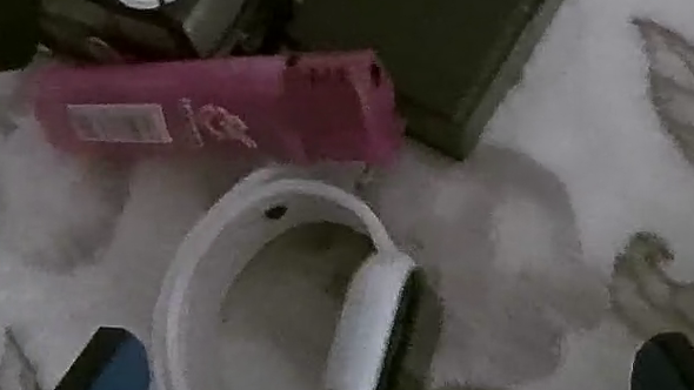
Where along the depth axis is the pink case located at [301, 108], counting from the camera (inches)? 4.6
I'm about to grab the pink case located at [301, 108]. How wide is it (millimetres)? 16
